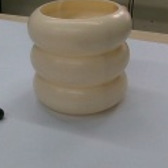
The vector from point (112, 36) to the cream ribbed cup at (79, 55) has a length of 3.4 cm.
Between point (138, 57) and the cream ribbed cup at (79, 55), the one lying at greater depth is point (138, 57).
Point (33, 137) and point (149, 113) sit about 12.0 cm from each other.
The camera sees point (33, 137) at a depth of 27.5 cm.
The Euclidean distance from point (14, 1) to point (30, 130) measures 170.8 cm.
